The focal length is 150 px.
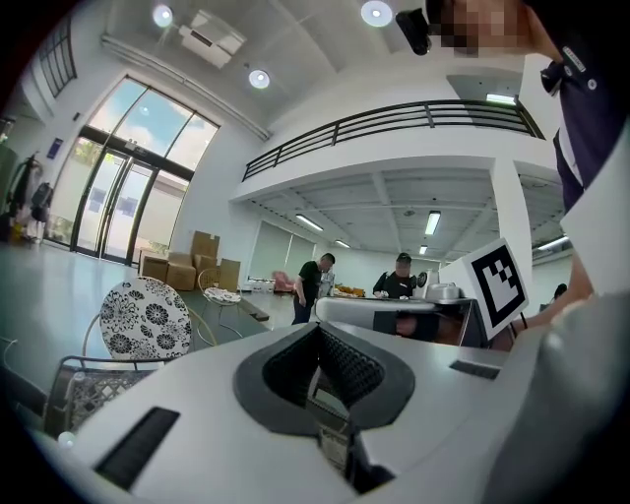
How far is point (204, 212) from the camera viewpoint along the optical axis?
302.7cm

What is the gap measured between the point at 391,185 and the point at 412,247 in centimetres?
368.0

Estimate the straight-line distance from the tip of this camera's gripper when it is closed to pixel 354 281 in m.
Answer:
5.83

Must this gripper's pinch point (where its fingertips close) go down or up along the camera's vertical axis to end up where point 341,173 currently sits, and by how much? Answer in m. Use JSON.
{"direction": "up", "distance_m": 1.085}

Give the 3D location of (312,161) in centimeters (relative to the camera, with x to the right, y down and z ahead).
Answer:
(-6.0, -134.6, 205.4)

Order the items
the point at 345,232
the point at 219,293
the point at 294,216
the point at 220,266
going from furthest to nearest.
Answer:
the point at 345,232 → the point at 294,216 → the point at 220,266 → the point at 219,293

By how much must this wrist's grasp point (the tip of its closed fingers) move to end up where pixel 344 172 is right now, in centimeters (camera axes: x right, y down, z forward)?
(35.4, -108.2, 170.0)

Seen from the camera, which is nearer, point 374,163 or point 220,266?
point 374,163

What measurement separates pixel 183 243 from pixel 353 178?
380.8cm

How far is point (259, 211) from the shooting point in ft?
13.66

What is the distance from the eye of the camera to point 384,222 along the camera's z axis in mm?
3615

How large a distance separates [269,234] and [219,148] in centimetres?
286.5

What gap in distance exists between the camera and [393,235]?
422.0cm

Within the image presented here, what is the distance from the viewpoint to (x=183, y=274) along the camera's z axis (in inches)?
84.21

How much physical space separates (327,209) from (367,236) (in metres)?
2.22

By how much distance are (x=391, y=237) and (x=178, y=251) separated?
585.3cm

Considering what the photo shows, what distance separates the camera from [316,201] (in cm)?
333.0

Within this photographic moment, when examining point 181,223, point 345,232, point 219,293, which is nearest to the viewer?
point 219,293

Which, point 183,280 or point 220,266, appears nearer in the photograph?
point 183,280

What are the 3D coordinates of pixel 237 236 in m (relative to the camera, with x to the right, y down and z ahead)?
(-2.137, -0.379, 3.747)

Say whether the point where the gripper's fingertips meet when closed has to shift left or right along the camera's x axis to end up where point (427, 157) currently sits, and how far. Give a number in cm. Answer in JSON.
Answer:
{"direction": "right", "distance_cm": 113.5}

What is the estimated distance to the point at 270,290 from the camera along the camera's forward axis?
456.4 centimetres

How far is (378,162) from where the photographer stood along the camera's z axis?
4.849ft

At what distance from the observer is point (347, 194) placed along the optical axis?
2.75 meters

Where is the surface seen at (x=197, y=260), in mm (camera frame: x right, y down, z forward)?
(-2459, 201, 2587)

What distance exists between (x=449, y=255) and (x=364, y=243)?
3.25 m

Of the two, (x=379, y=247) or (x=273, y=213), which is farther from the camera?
(x=379, y=247)
